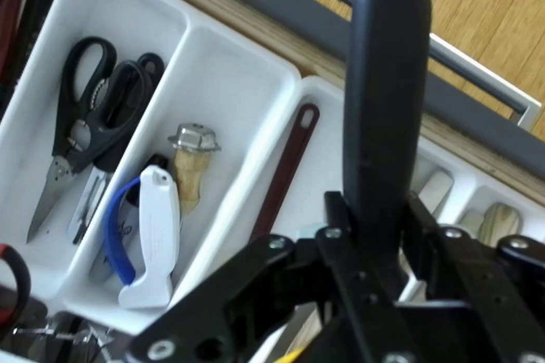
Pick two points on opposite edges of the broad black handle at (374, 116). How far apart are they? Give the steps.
Physical size: about 2.7 cm
Edges: (344, 113), (420, 121)
Size in the image = sqrt((420 - 344)^2 + (121 - 113)^2) = 76 px
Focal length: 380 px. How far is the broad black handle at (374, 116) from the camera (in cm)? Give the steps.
Depth = focal length * physical size / size in the image = 380 * 2.7 / 76 = 13.5 cm
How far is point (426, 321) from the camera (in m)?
0.090
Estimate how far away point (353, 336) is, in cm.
7.7
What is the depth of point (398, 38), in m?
0.125
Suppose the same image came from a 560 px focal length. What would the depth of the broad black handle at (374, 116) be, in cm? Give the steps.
Depth = focal length * physical size / size in the image = 560 * 2.7 / 76 = 19.9 cm
